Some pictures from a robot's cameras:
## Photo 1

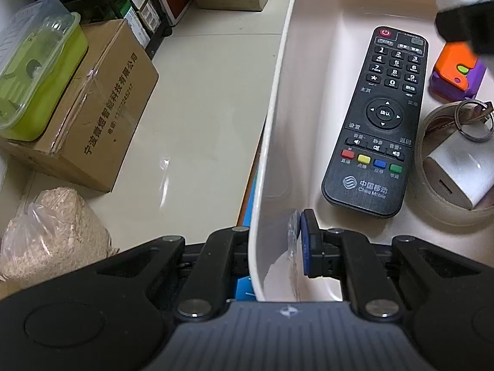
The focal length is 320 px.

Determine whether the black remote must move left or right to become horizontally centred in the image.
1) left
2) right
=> 1) left
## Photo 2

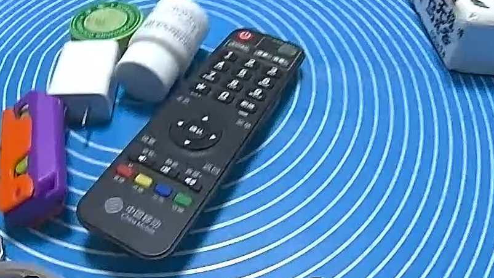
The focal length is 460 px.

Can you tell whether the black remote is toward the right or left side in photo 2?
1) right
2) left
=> 2) left
